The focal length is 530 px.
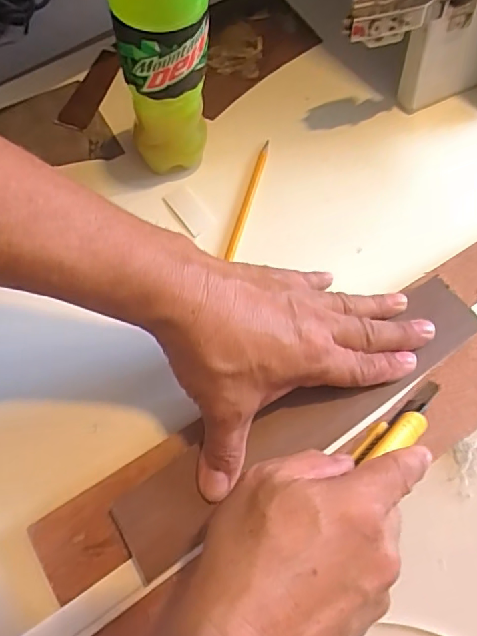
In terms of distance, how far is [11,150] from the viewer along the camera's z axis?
0.771 feet

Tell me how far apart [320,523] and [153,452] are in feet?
0.49

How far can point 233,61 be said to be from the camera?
0.50 metres

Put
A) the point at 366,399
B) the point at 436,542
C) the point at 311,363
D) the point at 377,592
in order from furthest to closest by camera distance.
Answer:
the point at 436,542, the point at 366,399, the point at 311,363, the point at 377,592

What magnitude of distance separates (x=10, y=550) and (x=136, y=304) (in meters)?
0.21

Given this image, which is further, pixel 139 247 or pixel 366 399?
pixel 366 399

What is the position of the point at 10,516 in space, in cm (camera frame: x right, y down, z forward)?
(-15.7, 13.6, 36.4)

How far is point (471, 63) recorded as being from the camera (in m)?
0.47

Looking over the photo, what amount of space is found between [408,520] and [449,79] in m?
0.40

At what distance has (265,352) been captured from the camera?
0.956 ft

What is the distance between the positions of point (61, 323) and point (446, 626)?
1.319 feet

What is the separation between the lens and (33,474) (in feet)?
1.23

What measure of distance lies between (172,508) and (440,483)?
28.3cm

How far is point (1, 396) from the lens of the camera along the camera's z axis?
393mm

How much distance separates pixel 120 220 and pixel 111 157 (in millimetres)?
230

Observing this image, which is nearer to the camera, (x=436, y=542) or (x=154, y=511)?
(x=154, y=511)

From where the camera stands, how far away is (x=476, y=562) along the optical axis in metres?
0.48

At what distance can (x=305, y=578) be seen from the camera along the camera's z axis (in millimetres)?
236

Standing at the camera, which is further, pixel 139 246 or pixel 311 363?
pixel 311 363

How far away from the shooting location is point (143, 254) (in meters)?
0.26

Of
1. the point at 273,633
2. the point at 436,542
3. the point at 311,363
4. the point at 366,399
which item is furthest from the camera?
the point at 436,542

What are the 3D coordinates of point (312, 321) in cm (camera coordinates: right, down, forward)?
(4.4, 0.2, 31.6)

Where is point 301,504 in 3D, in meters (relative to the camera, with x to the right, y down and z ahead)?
(0.029, 0.085, 0.247)
